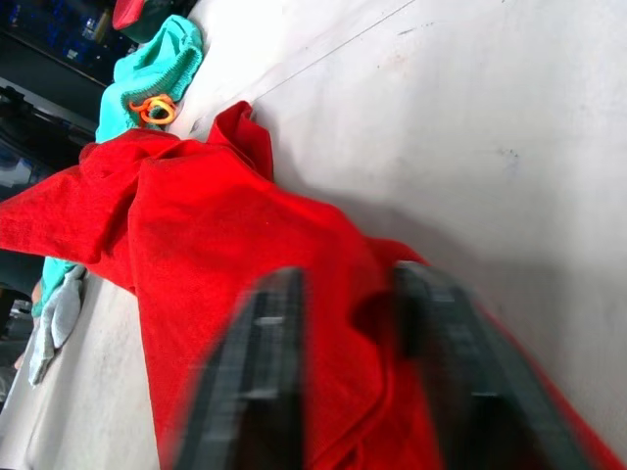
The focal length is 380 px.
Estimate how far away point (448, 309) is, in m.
0.076
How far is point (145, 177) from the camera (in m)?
0.213
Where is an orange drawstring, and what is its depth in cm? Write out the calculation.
Position in the image: (164, 102)
Opposite edges: (140, 115), (174, 106)
Apparent size = √((174 − 140)² + (115 − 106)²) = 35 px
True size ≈ 3.7 cm
Distance from the camera = focal length × true size / apparent size = 380 × 3.7 / 35 = 40.2 cm
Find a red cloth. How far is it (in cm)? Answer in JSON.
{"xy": [181, 220], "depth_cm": 18.6}
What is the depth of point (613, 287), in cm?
8.5
